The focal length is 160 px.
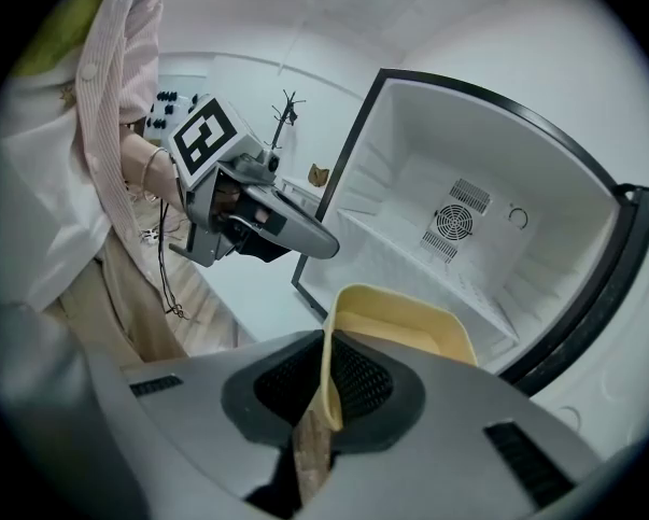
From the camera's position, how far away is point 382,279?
0.437 m

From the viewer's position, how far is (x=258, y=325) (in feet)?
0.940

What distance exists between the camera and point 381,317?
153mm

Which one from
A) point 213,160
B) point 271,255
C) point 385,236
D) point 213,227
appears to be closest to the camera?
point 213,160

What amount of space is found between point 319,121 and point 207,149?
234.4 centimetres

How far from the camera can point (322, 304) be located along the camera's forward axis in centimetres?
32.8

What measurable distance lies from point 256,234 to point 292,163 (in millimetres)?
2235

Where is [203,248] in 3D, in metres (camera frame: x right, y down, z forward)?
(-0.123, -0.011, 0.145)

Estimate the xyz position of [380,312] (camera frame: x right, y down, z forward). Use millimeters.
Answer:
(55, 53, 151)

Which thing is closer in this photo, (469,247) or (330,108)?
(469,247)

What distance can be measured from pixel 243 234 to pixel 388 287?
389 mm

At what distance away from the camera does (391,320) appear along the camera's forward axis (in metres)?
0.154

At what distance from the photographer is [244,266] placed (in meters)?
0.392

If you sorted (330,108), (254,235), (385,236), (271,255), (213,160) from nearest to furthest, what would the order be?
(213,160) < (254,235) < (271,255) < (385,236) < (330,108)

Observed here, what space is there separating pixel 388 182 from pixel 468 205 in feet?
0.637

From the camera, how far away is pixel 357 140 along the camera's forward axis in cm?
21.3

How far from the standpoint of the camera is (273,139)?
159.5 centimetres

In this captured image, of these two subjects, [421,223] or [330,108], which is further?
[330,108]

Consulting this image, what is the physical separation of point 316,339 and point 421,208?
38.7cm

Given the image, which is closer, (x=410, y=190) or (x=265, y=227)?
(x=265, y=227)

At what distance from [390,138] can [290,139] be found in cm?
214.1

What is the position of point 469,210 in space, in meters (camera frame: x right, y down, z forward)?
(0.320, -0.107, 0.272)

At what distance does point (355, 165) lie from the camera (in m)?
0.235
